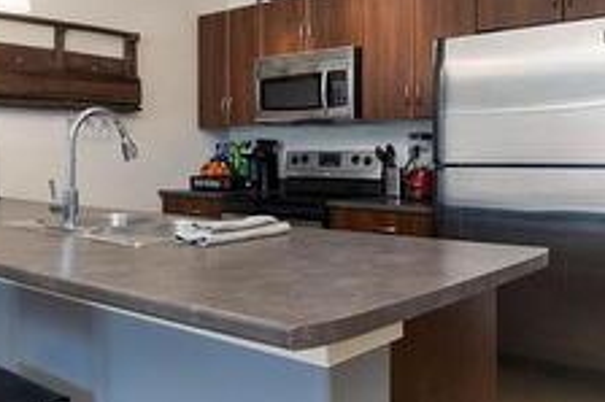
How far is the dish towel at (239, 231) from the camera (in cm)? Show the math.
Opposite edges: (172, 234), (291, 227)
Physical span: about 30.5 cm
Span in pixels = sqrt((291 - 172)^2 + (234 - 227)^2) = 119 px
Focal length: about 670 px
Depth = focal length * physical span / span in pixels = 670 * 30.5 / 119 = 171.7 cm
